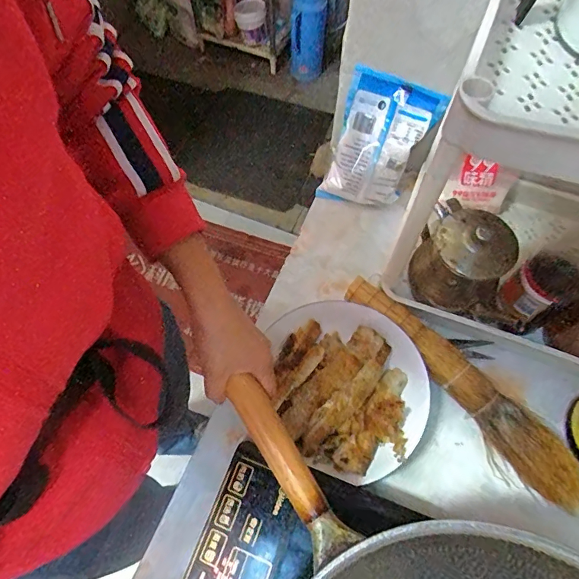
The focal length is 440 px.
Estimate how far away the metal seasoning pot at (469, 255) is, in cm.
49.2
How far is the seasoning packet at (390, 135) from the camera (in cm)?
56.1
